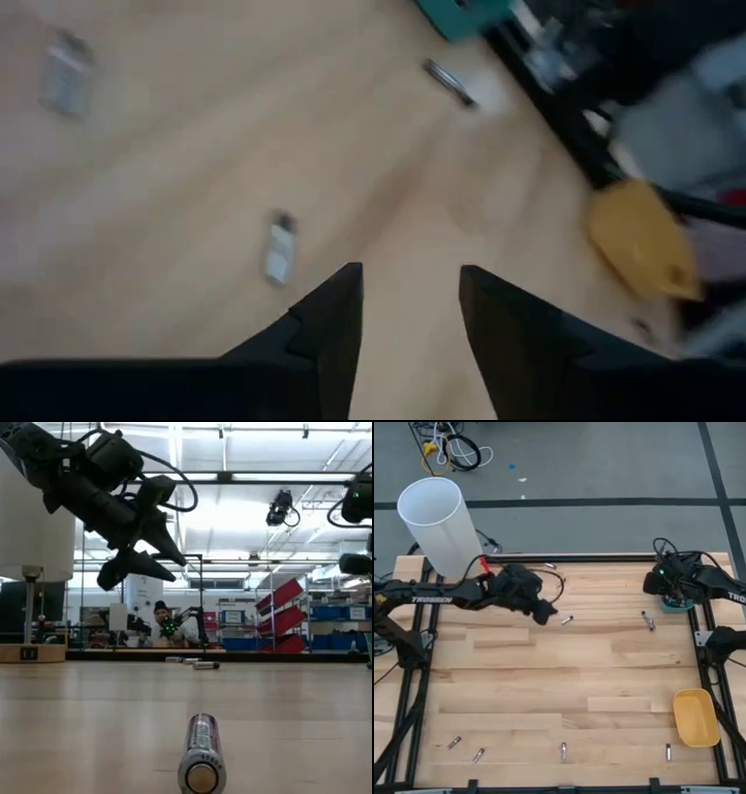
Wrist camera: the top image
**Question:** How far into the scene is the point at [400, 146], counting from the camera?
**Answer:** 12.9 inches

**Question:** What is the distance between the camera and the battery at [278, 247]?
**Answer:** 9.0 inches

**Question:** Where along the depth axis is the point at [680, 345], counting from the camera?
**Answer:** 21.0 inches

